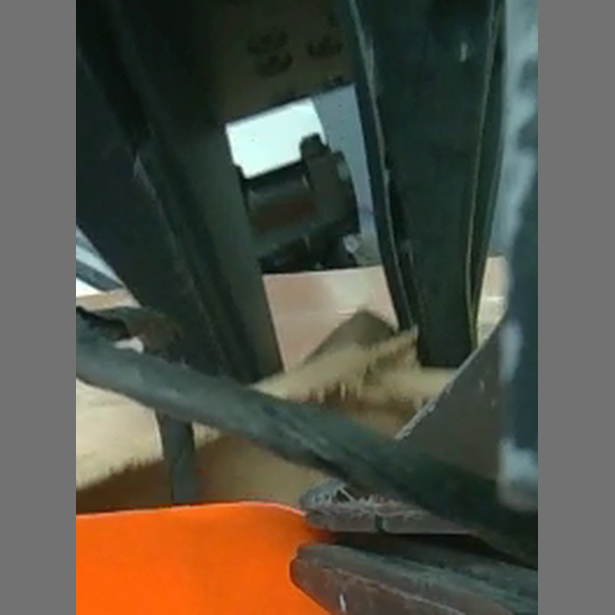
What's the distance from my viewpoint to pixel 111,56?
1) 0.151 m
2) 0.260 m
1
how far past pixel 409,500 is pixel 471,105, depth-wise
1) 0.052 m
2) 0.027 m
1
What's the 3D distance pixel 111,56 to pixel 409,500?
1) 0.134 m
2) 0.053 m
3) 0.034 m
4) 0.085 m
4
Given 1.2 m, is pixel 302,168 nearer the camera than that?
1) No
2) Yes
2
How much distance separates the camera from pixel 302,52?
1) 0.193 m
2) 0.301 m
1
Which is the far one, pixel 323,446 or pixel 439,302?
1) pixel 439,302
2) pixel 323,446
1
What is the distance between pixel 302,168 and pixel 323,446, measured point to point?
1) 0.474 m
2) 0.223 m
1
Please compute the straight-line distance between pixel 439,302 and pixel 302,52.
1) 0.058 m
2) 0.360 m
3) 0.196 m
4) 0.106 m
1
